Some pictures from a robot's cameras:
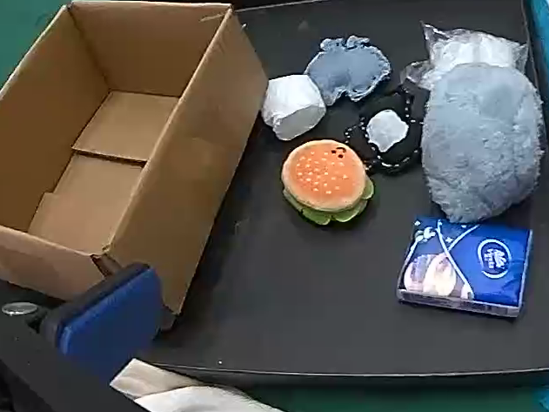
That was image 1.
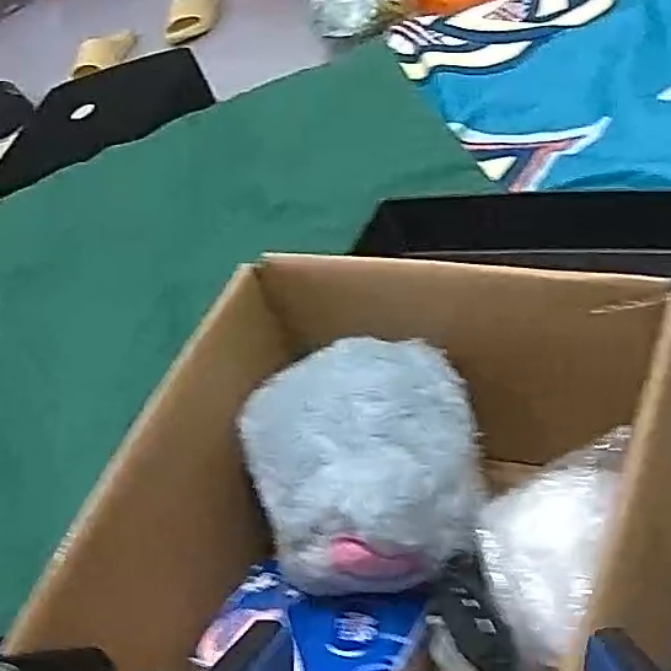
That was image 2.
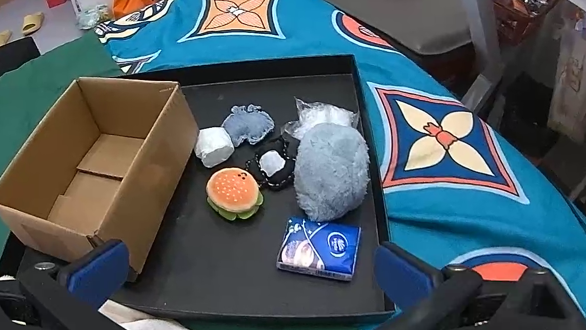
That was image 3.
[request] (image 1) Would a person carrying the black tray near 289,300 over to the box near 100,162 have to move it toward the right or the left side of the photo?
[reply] left
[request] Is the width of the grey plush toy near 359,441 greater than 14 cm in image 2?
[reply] no
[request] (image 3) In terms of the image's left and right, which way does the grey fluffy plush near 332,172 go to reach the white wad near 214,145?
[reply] left
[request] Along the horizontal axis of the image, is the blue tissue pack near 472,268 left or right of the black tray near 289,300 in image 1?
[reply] right
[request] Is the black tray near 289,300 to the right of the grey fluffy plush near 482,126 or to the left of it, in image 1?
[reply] left
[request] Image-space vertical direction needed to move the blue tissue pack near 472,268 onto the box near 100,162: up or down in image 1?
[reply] up
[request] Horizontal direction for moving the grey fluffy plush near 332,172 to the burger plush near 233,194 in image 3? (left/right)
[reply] left
